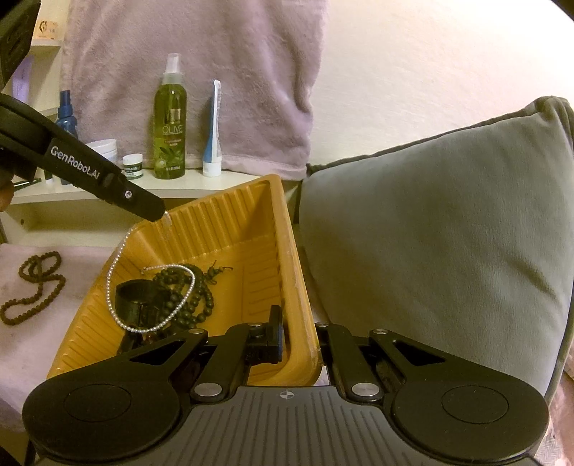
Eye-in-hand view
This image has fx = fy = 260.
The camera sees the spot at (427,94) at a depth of 41 cm.
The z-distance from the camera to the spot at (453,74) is 38 cm.
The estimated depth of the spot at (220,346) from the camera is 8 cm.
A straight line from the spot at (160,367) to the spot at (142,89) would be 40 cm long.
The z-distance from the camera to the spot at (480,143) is 16 cm.
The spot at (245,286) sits 25 cm from the camera.
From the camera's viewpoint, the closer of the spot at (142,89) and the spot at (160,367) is the spot at (160,367).
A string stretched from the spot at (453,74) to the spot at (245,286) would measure 56 cm.
